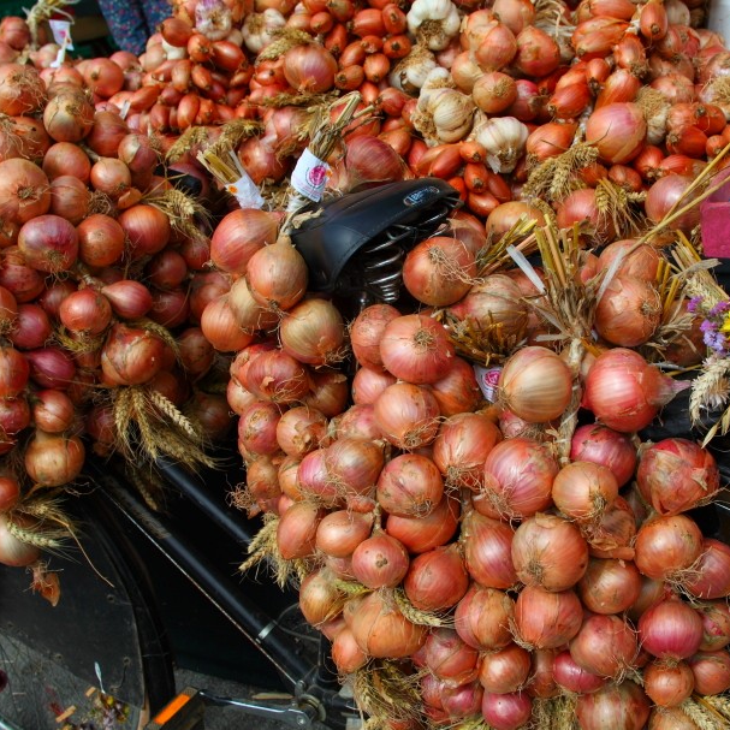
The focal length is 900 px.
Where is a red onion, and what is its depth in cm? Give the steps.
Pixel: (627, 390)
Endpoints: (585, 381), (671, 398)
Size in the image = √((671 − 585)² + (398 − 381)²) = 88 px
Physical size ≈ 7.2 cm
Distance = focal length × physical size / size in the image = 900 × 7.2 / 88 = 73.6 cm
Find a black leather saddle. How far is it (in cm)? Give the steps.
Pixel: (372, 237)
Endpoints: (309, 277), (451, 188)
Size in the image = √((451 − 309)² + (277 − 188)²) = 168 px
Physical size ≈ 15.6 cm
Distance = focal length × physical size / size in the image = 900 × 15.6 / 168 = 83.6 cm
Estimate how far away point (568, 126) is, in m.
1.12
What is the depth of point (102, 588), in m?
1.10
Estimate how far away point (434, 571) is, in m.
0.76
